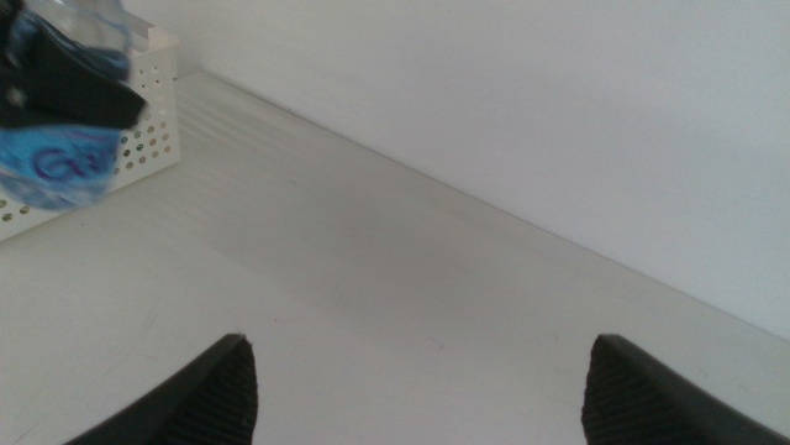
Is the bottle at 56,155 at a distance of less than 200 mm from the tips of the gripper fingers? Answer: No.
